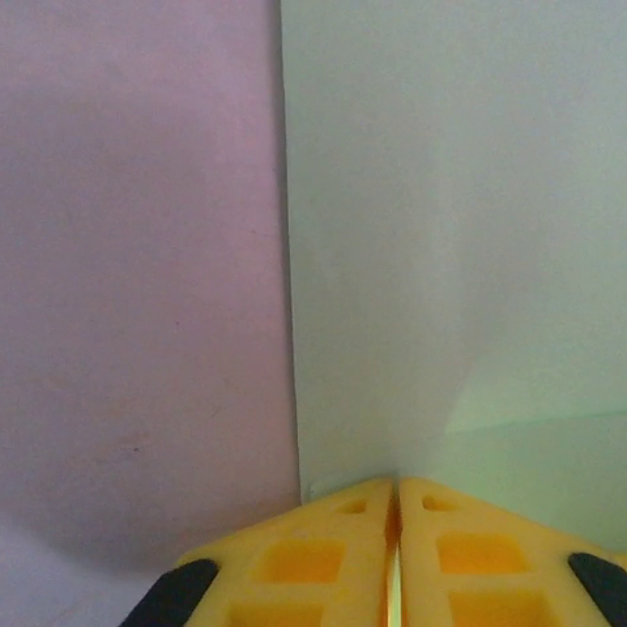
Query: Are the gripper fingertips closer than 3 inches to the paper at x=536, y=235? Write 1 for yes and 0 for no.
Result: 1
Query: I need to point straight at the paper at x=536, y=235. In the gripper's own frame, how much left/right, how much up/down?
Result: right by 1.1 inches, then up by 1.7 inches
